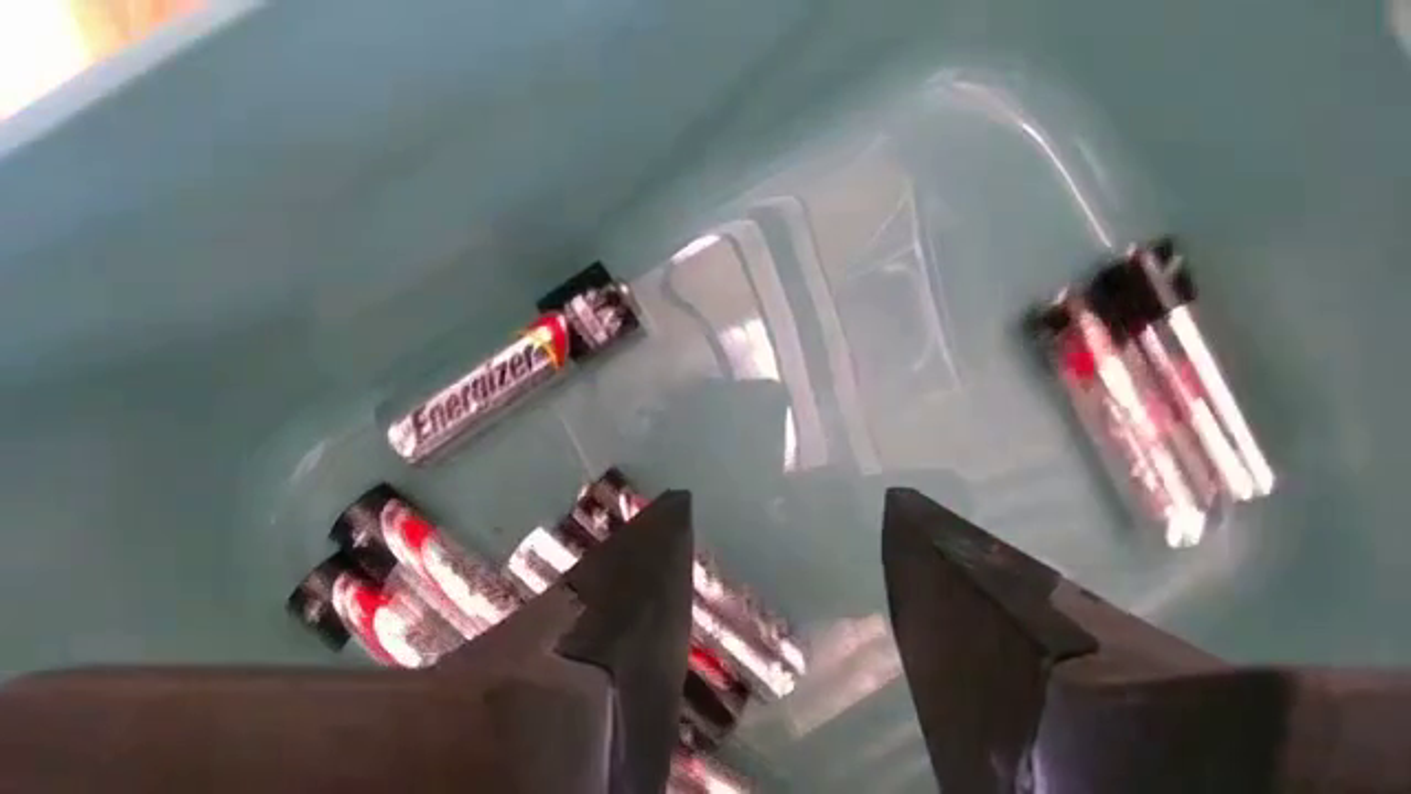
depth to the black-and-silver battery at x=1143, y=285: 139 mm.
depth to the black-and-copper battery at x=1110, y=384: 139 mm.
the black-and-copper battery at x=1110, y=384_width: 16 mm.
max dimension of the black-and-copper battery at x=1110, y=384: 54 mm.
